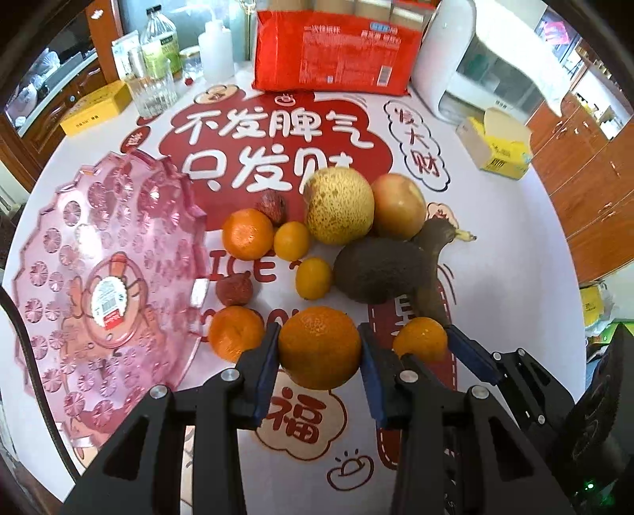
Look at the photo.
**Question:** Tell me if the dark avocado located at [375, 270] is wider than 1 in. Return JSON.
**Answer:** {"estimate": true}

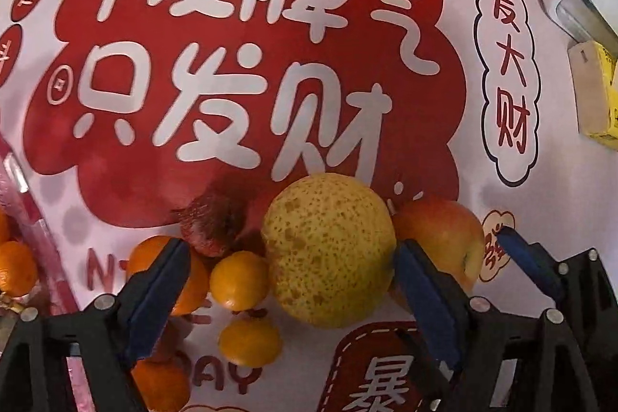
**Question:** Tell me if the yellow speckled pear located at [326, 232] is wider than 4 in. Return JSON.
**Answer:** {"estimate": false}

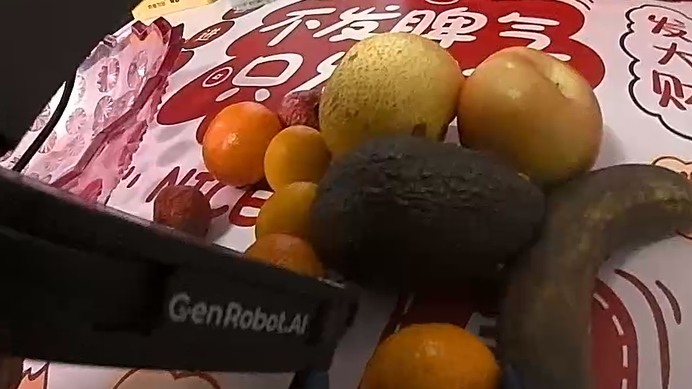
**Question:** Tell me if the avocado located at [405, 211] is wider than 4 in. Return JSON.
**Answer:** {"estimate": false}

